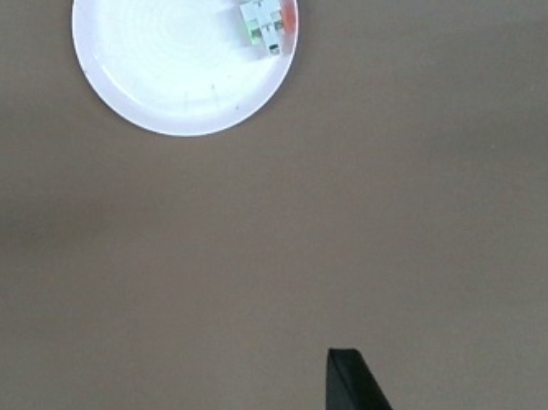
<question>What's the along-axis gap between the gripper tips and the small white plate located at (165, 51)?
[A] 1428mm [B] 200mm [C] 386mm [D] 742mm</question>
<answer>[C] 386mm</answer>
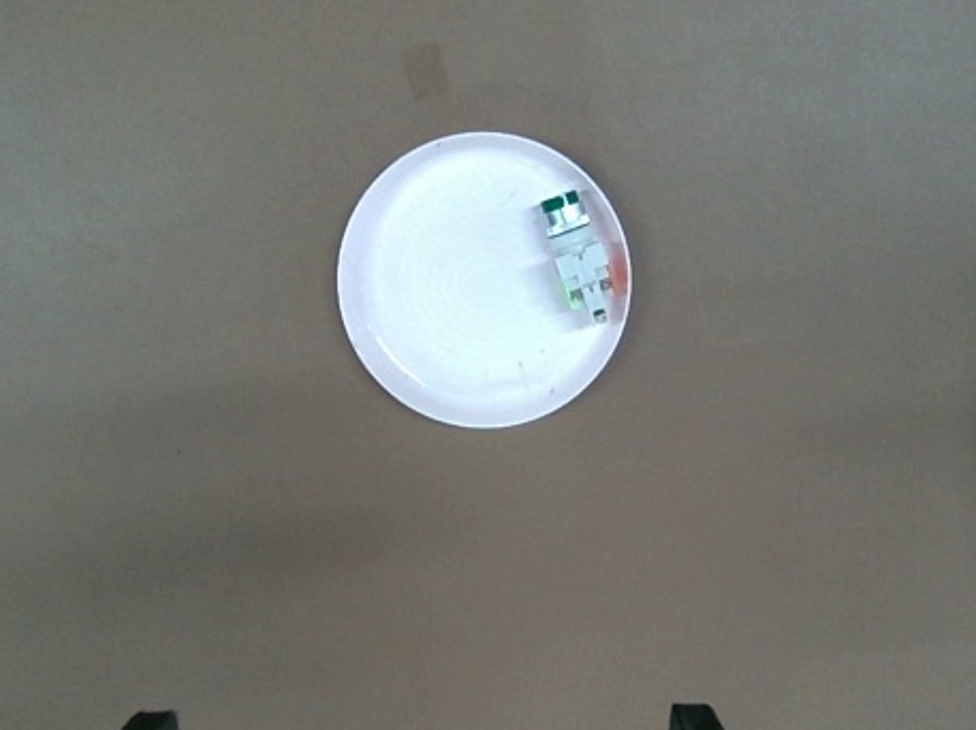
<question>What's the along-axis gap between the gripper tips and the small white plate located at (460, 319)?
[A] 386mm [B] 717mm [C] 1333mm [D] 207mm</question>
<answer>[A] 386mm</answer>
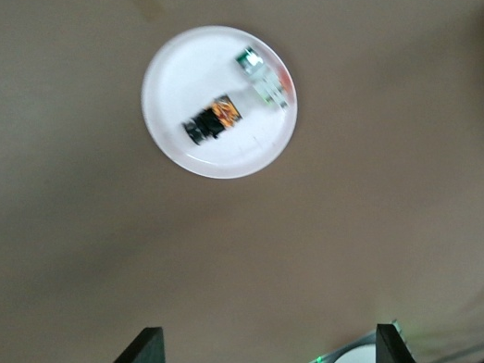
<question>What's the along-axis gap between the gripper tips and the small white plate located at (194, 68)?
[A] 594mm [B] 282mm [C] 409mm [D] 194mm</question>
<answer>[B] 282mm</answer>
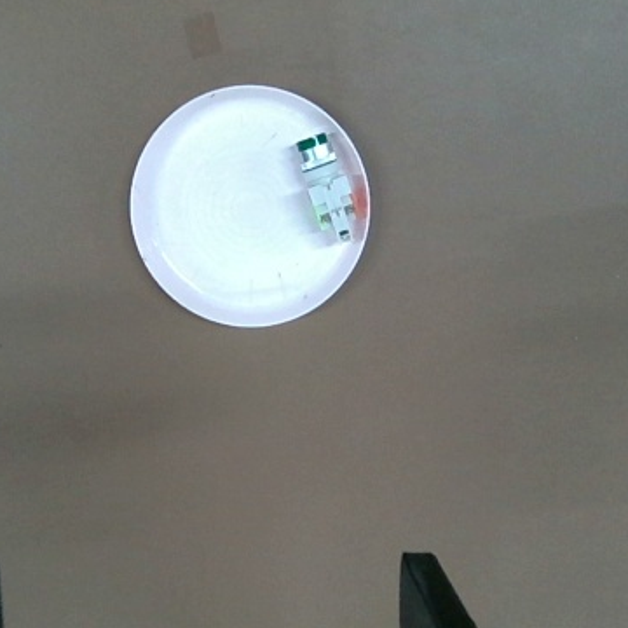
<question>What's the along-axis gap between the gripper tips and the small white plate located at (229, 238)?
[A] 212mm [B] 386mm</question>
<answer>[B] 386mm</answer>
